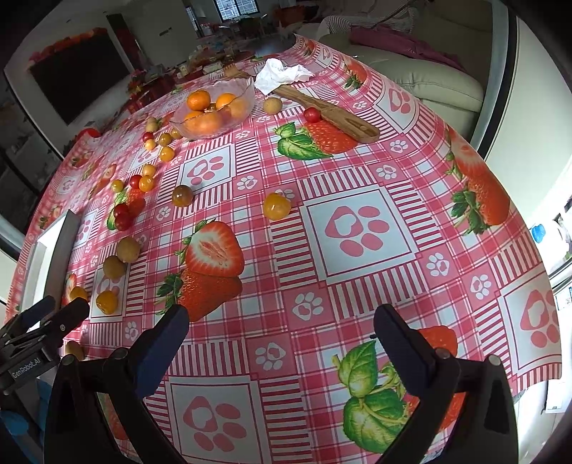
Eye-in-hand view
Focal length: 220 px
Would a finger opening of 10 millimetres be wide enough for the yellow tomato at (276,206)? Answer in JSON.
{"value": false}

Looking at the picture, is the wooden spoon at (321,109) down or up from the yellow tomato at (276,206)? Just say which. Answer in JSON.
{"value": "up"}

